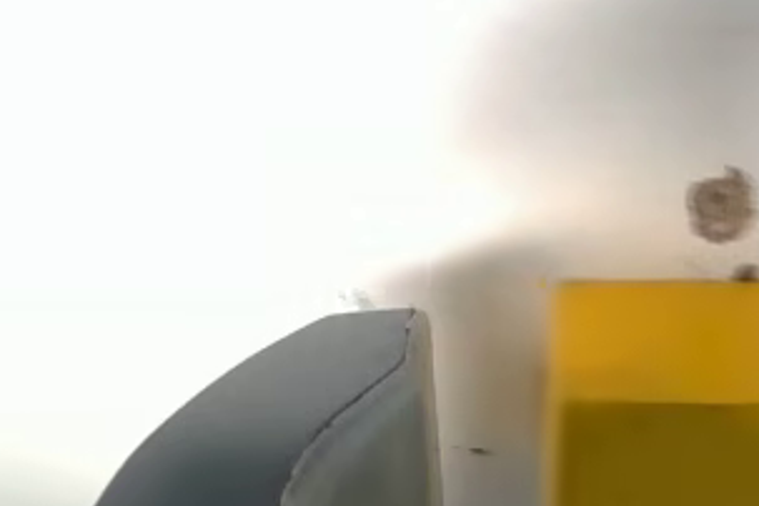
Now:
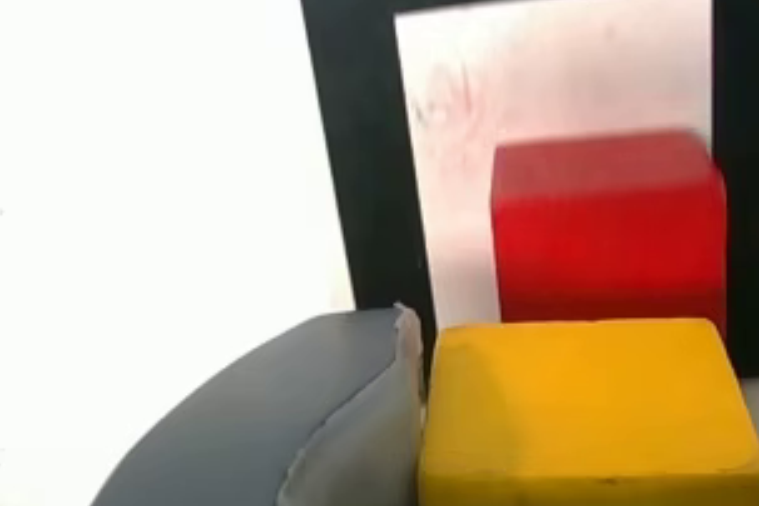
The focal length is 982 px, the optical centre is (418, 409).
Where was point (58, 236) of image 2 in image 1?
out of view
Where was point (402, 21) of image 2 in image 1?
out of view
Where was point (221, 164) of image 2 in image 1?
out of view
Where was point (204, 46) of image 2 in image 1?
out of view
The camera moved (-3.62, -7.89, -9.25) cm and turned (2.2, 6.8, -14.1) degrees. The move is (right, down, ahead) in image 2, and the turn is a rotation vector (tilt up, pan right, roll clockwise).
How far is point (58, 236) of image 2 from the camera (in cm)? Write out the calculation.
In image 1: out of view, so can't triangulate
Depth by eye: about 22.3 cm
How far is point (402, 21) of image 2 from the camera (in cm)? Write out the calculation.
In image 1: out of view, so can't triangulate
Depth by eye: about 19.3 cm
